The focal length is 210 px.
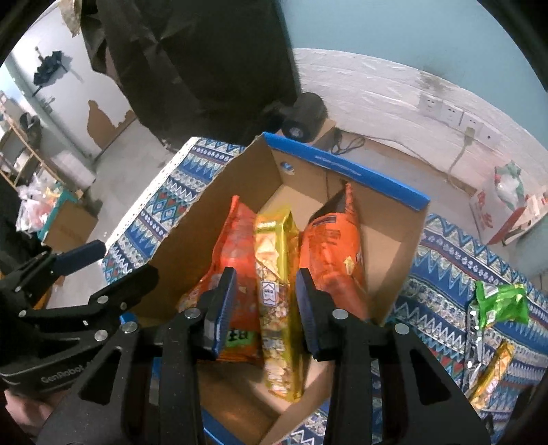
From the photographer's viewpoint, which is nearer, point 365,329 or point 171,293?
point 365,329

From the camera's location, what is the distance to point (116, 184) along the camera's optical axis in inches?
49.53

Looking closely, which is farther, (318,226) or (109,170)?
(109,170)

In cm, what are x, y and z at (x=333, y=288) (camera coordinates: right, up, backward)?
(5.7, -5.7, -16.7)

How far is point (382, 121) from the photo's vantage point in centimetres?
68.0

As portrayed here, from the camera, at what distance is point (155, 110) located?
0.57 metres

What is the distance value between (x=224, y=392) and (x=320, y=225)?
236 millimetres

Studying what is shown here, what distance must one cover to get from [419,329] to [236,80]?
2.414ft

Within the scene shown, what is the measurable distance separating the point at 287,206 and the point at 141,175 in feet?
4.06

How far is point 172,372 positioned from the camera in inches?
1.86

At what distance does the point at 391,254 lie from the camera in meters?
0.25

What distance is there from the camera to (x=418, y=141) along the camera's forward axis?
24.72 inches

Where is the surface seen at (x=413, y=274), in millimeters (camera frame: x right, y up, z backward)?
(194, -69, -221)

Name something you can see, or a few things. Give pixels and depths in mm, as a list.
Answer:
- matt brown cardboard box (384, 239): 264 mm

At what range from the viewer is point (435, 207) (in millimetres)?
615

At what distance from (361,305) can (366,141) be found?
0.88 m

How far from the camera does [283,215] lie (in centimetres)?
21.4

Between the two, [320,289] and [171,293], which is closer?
[320,289]
